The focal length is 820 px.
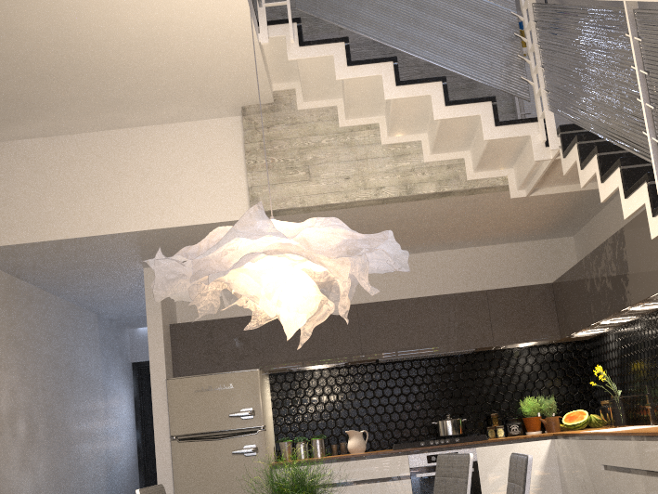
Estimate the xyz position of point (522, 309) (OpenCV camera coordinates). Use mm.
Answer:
(1772, 576, 7499)

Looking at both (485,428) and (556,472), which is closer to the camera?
(556,472)

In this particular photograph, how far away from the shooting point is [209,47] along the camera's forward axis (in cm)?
529

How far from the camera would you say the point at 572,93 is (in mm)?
4436

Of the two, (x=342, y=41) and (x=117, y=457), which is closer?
(x=342, y=41)

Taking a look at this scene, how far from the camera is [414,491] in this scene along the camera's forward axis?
22.7 ft

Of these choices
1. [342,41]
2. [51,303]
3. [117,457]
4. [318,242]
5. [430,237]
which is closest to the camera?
[318,242]

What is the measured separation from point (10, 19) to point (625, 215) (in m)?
3.50

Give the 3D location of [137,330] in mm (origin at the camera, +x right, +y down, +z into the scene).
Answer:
(-2500, 1089, 10737)

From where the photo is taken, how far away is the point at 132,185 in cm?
630

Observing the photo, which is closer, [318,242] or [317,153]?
[318,242]

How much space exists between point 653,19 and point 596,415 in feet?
16.3

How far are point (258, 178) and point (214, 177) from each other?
406 millimetres

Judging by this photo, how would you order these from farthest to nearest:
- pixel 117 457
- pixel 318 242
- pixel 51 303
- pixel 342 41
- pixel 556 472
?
1. pixel 117 457
2. pixel 51 303
3. pixel 556 472
4. pixel 342 41
5. pixel 318 242

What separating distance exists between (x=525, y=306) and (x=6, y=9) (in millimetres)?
4953

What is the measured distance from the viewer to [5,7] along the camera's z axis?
15.1 ft

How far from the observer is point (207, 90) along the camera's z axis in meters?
5.89

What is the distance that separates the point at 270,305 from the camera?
3305 millimetres

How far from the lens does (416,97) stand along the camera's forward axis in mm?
5296

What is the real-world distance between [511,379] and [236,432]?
2636mm

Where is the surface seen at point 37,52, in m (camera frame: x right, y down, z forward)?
(-1.78, -1.18, 5.13)

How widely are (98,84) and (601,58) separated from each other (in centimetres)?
332

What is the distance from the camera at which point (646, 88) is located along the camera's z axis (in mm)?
3428
